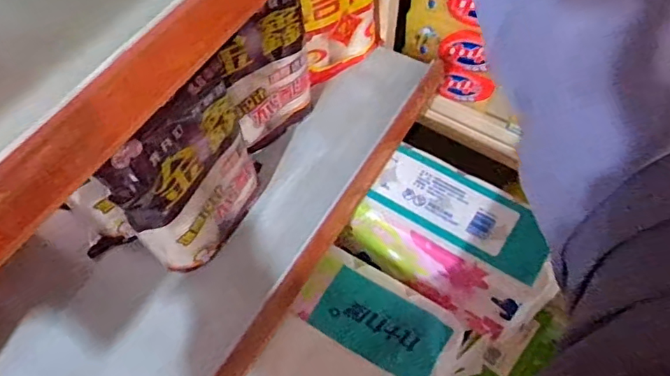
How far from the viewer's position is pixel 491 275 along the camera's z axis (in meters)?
0.598

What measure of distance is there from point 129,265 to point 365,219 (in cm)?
28.2

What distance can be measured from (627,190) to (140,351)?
1.513 feet

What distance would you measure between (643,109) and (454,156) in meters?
0.695

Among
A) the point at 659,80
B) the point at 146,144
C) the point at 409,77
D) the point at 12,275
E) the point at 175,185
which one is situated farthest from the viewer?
the point at 409,77

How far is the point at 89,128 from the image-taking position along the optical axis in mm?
285

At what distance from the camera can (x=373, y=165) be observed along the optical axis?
0.685 m

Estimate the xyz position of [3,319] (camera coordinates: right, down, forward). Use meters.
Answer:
(-0.366, 0.145, 0.574)

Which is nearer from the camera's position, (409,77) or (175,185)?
(175,185)

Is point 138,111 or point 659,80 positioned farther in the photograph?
point 138,111

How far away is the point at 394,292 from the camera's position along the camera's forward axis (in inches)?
26.81

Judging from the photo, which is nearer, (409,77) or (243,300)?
(243,300)

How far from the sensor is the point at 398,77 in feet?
2.382

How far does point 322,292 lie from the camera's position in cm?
67.1

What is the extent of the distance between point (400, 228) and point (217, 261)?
0.728ft

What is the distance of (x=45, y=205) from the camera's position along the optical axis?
0.273m

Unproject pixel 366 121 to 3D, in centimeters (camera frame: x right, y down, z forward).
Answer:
(4.2, -8.9, 69.8)

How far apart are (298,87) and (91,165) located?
365mm

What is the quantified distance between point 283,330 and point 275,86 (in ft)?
0.915

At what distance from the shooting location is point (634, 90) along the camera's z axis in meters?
0.228

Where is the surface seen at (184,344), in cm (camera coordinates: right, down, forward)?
(-15.1, 15.7, 52.2)

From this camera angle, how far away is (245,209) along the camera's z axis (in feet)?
1.919

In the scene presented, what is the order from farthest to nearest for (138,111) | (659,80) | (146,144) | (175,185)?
1. (175,185)
2. (146,144)
3. (138,111)
4. (659,80)
